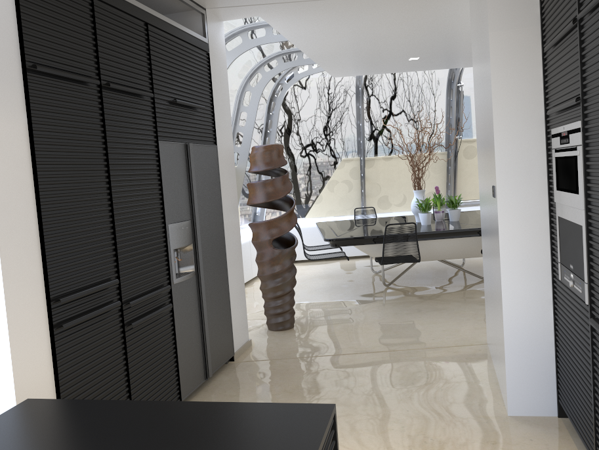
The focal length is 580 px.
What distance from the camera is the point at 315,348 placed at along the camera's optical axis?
16.7 feet

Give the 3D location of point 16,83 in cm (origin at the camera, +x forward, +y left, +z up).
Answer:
(252, 124, 62)

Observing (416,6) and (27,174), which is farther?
(416,6)

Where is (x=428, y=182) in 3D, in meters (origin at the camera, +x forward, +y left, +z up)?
(10.34, -2.28, 0.75)

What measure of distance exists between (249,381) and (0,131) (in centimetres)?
266

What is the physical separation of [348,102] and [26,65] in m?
7.67

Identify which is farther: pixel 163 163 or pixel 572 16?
pixel 163 163

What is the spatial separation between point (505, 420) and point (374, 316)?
2.65 m

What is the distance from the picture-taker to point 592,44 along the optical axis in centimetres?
235

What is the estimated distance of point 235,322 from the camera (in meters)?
5.00

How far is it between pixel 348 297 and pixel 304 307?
2.20 feet

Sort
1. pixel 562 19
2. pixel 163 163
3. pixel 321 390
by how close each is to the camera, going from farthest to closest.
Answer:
pixel 321 390
pixel 163 163
pixel 562 19

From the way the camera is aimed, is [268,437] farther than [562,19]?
No

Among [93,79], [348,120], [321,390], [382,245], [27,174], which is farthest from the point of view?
[348,120]

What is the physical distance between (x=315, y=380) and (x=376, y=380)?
0.44 metres

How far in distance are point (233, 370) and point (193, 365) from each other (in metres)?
0.62

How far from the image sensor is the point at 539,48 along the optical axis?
3.25 metres

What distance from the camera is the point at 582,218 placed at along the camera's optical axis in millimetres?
2591

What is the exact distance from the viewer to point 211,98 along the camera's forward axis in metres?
4.69

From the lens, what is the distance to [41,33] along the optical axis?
2.70 m

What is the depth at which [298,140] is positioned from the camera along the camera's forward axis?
10051 mm

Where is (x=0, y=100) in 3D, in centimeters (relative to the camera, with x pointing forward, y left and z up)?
(242, 126, 52)

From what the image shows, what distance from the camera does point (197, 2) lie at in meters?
4.48
